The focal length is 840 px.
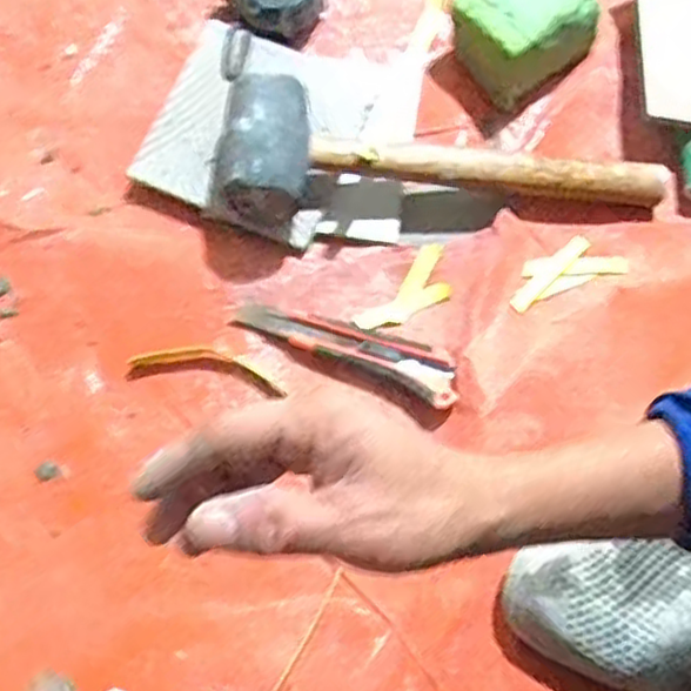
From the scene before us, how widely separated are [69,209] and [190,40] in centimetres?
16.6

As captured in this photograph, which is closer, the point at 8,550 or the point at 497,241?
the point at 8,550

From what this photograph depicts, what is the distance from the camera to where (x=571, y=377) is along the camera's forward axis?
1.999 feet

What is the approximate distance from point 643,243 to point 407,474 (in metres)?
0.406

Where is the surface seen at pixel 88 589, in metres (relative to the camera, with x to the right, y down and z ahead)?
(-0.174, 0.165, 0.565)

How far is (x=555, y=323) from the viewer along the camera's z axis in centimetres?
61.5

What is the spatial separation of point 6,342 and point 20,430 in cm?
6.8

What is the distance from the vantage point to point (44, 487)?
0.583 m

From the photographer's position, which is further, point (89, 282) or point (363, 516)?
point (89, 282)

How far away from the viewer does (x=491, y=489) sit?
0.325 m

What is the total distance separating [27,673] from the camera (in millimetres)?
551

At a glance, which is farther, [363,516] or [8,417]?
[8,417]

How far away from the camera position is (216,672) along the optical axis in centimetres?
54.6

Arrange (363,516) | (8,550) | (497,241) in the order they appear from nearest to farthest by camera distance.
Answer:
(363,516) → (8,550) → (497,241)

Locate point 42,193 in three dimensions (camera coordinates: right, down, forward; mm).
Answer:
(-233, -117, 654)

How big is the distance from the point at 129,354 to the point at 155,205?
122mm

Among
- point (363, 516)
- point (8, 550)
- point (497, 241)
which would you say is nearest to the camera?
point (363, 516)

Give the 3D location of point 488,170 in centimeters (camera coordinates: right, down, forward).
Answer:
(10.4, -12.6, 61.4)

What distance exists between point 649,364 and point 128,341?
385 mm

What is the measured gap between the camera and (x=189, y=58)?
665 mm

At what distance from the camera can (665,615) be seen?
0.515m

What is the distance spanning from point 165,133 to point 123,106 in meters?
0.058

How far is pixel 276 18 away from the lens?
2.159 ft
